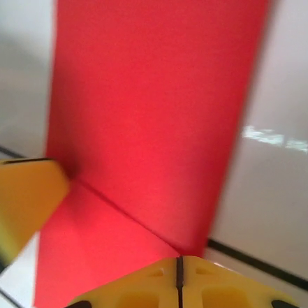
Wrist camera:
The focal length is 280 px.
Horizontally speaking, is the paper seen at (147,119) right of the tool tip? No
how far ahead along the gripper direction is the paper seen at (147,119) 0.036 m
